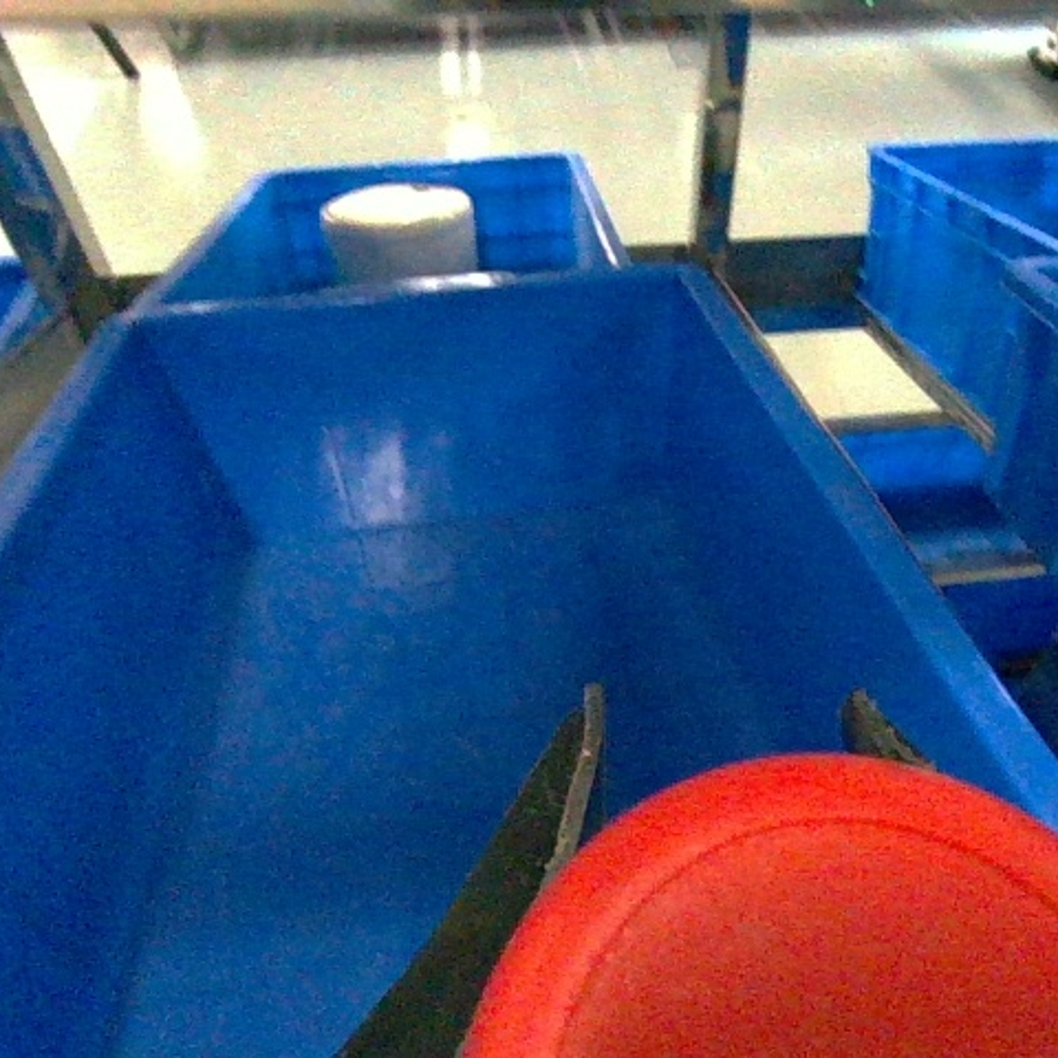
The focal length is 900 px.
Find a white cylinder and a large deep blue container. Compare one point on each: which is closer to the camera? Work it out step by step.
White cylinder: pixel (395, 228), depth ≈ 80.9 cm
Large deep blue container: pixel (247, 662), depth ≈ 52.7 cm
Compare the depths: 52.7 < 80.9
Closer: large deep blue container
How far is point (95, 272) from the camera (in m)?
0.885
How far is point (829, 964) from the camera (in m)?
0.059
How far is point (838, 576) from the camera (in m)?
0.354
